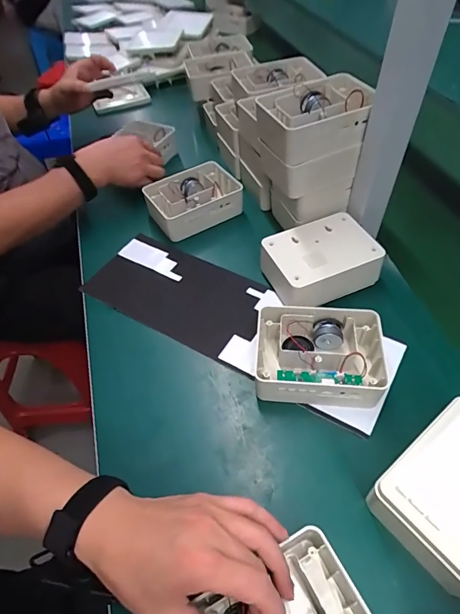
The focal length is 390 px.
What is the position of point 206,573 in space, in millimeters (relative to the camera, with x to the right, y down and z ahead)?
(-15, 175, 254)

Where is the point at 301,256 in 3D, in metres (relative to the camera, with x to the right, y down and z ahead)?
(0.096, -0.068, 0.521)

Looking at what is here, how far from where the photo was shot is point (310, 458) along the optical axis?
0.401 m

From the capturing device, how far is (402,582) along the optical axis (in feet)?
1.119

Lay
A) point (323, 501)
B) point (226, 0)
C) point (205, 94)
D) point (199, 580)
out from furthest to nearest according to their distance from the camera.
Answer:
point (226, 0), point (205, 94), point (323, 501), point (199, 580)

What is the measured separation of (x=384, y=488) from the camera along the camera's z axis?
335 millimetres

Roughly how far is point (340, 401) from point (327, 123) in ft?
1.080

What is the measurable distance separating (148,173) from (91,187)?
10.3 cm

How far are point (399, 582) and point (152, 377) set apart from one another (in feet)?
1.057

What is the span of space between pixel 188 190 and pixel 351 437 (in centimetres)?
47.4

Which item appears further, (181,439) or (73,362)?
(73,362)

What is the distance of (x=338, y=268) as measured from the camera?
492 millimetres

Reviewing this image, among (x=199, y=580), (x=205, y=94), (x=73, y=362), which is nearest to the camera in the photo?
(x=199, y=580)

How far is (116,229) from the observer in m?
0.686

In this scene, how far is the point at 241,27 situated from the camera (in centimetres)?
116.4

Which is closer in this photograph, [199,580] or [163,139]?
[199,580]

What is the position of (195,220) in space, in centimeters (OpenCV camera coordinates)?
(-5.5, -13.7, 61.7)

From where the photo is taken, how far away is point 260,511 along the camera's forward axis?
32.0 cm

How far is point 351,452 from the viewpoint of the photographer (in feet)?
1.324

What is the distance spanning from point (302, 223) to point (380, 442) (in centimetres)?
31.0

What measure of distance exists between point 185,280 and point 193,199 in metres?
0.143

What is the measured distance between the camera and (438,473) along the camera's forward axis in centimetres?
34.0

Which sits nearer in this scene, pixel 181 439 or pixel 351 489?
pixel 351 489
